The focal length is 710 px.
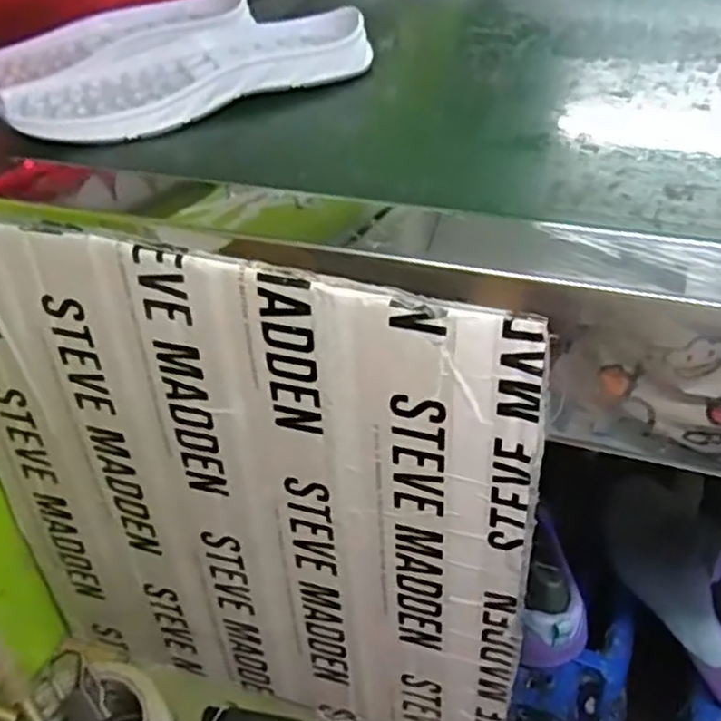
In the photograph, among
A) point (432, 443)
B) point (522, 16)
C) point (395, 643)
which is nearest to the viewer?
point (432, 443)

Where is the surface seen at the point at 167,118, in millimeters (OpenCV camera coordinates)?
(-110, -138, 437)

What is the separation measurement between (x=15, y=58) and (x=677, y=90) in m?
0.45

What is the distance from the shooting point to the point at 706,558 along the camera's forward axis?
496mm

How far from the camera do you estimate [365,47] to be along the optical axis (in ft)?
1.55

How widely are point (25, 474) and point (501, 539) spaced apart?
0.30 meters

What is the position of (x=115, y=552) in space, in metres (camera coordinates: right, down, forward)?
(-0.159, 0.127, 0.480)

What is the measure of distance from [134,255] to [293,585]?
0.21 m

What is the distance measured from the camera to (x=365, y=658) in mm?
436

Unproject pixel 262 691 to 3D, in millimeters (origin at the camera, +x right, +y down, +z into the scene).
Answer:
(-70, 239, 509)

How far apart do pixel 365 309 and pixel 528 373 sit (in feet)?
0.24

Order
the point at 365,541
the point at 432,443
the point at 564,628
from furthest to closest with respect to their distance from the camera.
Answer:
the point at 564,628
the point at 365,541
the point at 432,443

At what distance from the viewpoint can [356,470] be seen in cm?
35.0

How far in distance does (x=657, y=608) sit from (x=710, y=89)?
37.5cm

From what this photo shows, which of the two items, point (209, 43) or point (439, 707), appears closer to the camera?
point (439, 707)

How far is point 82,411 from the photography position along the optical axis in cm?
41.4

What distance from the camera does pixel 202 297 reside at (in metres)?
0.34

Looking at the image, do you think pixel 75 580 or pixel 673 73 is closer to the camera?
pixel 673 73

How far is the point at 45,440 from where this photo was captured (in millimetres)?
442

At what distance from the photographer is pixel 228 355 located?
348mm

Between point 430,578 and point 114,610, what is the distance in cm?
26.6

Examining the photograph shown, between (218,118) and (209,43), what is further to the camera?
(209,43)

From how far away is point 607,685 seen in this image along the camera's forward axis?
1.678 feet
